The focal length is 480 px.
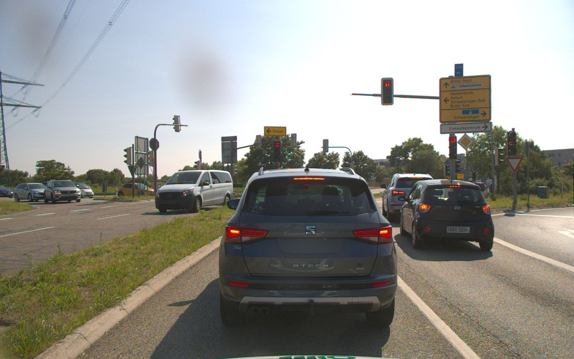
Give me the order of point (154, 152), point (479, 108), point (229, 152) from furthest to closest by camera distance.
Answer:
point (229, 152) > point (154, 152) > point (479, 108)

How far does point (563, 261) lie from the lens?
9.01 meters

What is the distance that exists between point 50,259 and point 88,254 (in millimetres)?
752

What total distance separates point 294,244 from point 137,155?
32.1m

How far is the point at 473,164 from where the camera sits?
67917 millimetres

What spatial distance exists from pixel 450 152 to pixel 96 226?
33594 mm

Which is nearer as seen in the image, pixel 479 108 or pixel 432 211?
pixel 432 211

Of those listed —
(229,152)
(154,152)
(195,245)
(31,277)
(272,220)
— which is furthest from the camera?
(229,152)

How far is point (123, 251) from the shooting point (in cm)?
894

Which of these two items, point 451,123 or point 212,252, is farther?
point 451,123

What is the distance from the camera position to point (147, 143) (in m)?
35.9

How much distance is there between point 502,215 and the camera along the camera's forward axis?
19.4 metres

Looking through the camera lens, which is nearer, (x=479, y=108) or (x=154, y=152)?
(x=479, y=108)

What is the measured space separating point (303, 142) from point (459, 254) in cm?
6320

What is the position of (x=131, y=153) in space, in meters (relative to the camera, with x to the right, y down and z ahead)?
(-10.95, -1.51, 32.98)

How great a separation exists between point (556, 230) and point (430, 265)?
791 cm

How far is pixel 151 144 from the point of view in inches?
1454

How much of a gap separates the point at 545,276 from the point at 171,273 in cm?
592

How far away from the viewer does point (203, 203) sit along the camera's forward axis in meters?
21.9

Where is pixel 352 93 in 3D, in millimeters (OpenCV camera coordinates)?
(3310, -4257, 26082)

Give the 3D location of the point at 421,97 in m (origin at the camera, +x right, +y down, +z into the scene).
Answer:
(6.85, -3.98, 25.41)

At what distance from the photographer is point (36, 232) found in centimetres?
1325

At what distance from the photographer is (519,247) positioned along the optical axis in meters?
10.9
